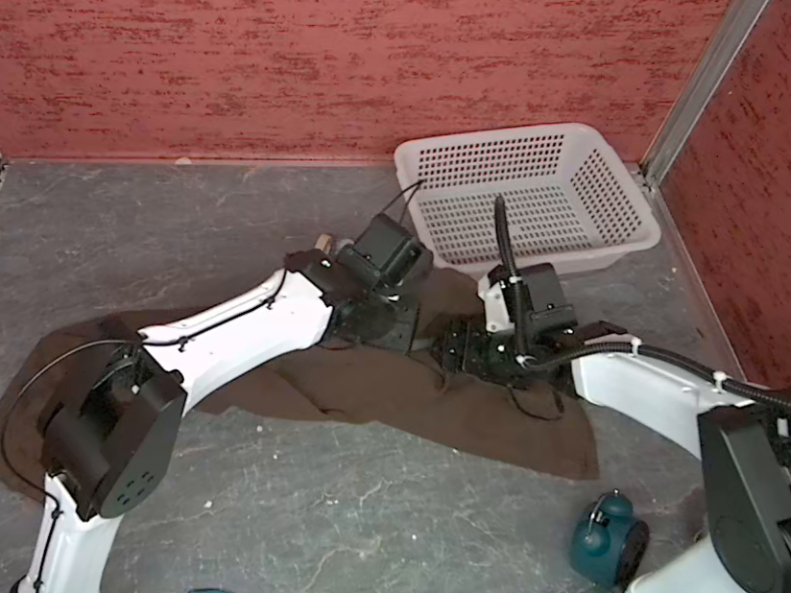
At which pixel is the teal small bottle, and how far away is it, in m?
(597, 544), 0.759 m
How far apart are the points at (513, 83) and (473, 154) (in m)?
0.128
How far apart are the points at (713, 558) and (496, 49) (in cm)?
75.8
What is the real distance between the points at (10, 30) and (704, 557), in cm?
107.6
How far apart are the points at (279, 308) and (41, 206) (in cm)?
71.7
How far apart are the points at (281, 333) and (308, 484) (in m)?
0.359
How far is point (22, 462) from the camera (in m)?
0.871
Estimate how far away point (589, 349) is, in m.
0.656
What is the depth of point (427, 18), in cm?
103.6
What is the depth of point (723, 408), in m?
0.492
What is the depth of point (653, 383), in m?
0.577
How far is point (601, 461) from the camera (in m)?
0.900
